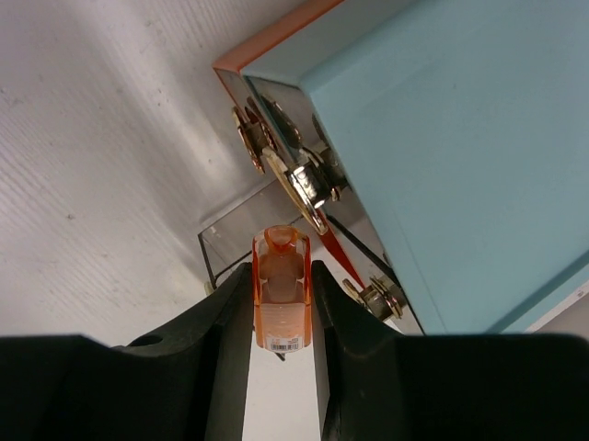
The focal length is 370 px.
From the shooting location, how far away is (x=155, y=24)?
0.196 m

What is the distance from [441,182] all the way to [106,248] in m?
0.209

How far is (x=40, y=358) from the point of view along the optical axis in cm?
3.3

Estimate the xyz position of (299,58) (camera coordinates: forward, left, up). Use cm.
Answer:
(11.1, -0.1, 5.1)

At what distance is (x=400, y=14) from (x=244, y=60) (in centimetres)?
8.3

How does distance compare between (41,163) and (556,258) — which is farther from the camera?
(41,163)

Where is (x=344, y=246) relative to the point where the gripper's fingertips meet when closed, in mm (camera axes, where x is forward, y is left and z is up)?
(42, -31, 7)

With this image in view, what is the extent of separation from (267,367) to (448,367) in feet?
1.070

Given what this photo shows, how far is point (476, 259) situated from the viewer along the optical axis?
14.7 centimetres

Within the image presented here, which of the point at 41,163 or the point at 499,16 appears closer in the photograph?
the point at 499,16

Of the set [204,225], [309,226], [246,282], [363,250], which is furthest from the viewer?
[309,226]

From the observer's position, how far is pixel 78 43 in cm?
18.8

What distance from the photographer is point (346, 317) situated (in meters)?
0.088

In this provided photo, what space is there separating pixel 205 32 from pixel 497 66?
16.1 cm

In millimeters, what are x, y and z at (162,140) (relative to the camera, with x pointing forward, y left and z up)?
(222, 82, 51)

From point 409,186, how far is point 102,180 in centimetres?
18.4

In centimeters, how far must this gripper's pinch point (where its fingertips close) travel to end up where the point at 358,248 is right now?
3.8

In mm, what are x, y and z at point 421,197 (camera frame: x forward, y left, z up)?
(122, -42, 8)

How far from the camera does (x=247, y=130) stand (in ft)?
0.640

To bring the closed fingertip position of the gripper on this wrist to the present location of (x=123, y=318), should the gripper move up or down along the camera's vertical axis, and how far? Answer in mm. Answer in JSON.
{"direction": "down", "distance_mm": 49}

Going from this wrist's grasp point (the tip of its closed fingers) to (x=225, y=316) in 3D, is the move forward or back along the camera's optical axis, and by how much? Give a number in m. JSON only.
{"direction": "back", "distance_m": 0.059}

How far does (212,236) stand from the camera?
0.259 meters

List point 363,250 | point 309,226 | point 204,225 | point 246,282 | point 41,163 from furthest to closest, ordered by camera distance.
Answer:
point 309,226, point 204,225, point 41,163, point 363,250, point 246,282

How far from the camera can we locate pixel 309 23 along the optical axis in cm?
15.2

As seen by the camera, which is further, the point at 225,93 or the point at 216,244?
the point at 216,244

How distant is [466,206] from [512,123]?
32 mm

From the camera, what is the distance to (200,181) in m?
0.241
